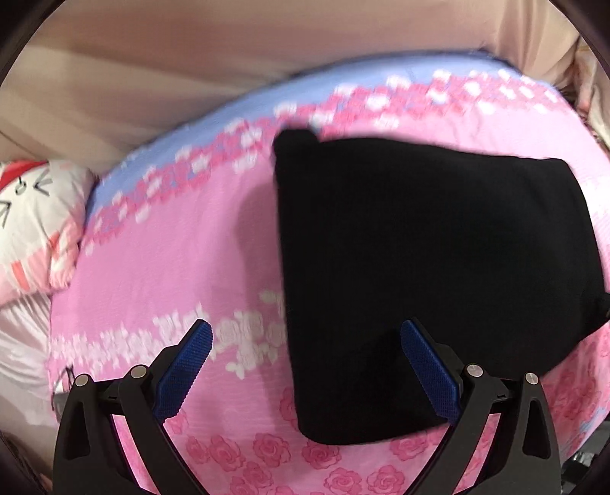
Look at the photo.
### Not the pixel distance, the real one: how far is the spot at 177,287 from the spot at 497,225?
31.1 cm

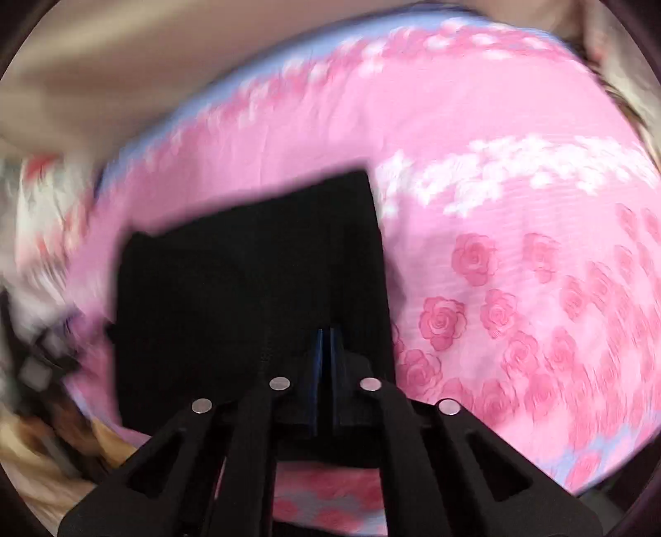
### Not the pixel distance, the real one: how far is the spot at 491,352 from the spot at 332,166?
21.8 cm

